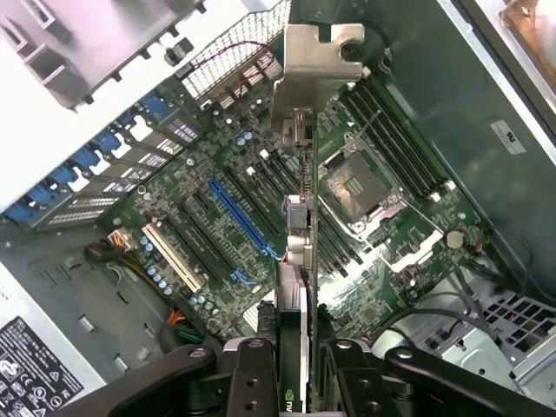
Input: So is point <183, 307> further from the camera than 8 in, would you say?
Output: yes
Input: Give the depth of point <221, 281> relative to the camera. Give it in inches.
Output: 14.4 in
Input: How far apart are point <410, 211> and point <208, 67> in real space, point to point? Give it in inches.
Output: 9.8 in
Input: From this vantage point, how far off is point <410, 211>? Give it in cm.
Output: 36.9 cm
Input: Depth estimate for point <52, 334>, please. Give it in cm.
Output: 21.9 cm
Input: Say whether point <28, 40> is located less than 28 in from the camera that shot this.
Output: yes
